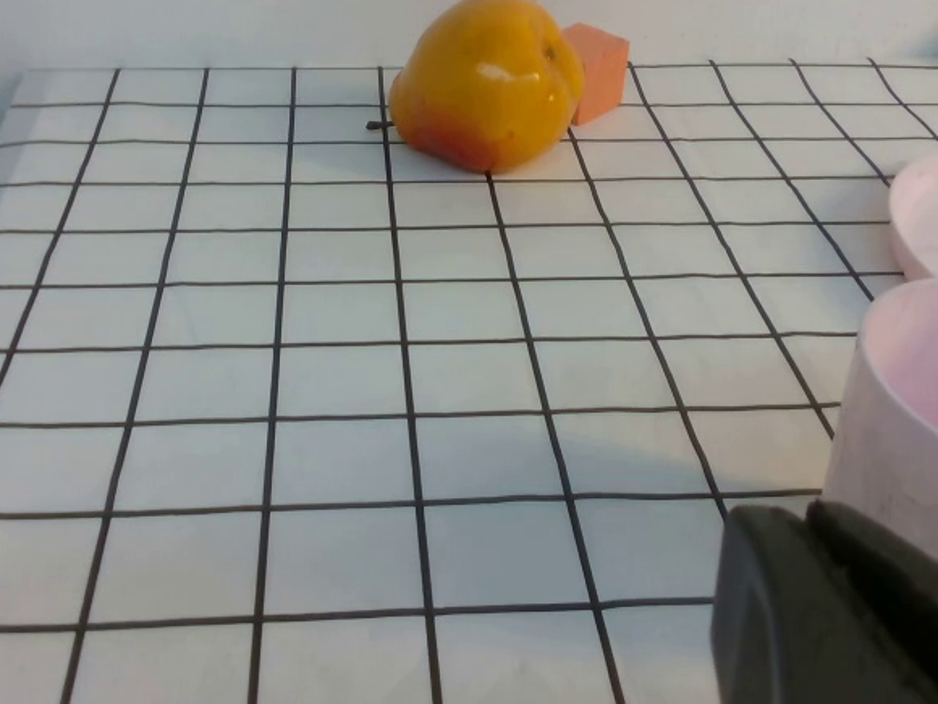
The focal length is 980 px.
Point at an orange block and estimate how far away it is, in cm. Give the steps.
Location: (602, 49)
Endpoints: (594, 28), (603, 111)
Apparent size = √((603 - 594)² + (111 - 28)²) = 83 px
True size ≈ 4.4 cm
Depth = focal length × true size / apparent size = 980 × 4.4 / 83 = 52.0 cm
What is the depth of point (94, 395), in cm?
35.5
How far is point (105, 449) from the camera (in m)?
0.335
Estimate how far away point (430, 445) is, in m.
0.341
